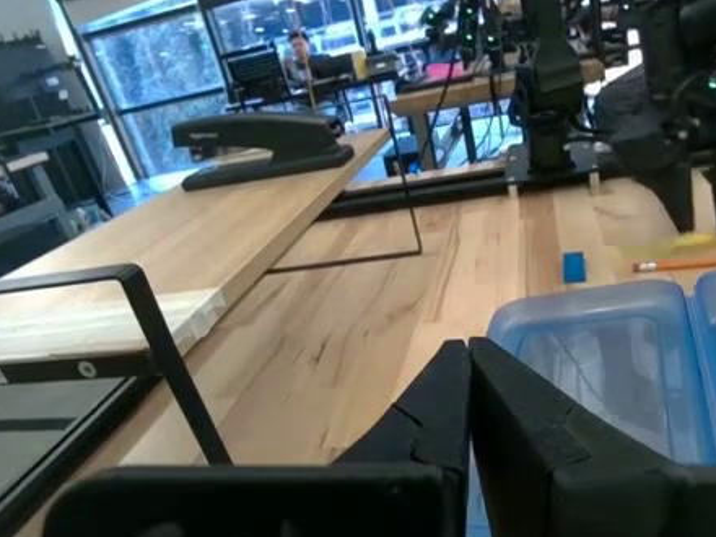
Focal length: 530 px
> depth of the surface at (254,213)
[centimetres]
Approx. 36.0 centimetres
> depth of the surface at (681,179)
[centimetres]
Approx. 46.5 centimetres
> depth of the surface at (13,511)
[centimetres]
Approx. 38.6 centimetres
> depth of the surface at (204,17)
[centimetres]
Approx. 378.6 centimetres
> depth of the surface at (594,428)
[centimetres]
Approx. 6.4 centimetres
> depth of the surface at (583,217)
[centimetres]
Approx. 58.4 centimetres
